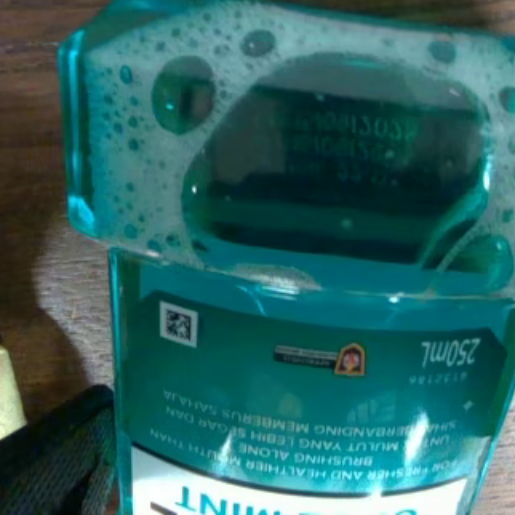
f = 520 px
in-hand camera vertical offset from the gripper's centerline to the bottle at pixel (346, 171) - up by 5.2 centimetres
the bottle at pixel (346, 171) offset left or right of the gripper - right by 0.2 centimetres
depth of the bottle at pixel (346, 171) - 5.8 centimetres
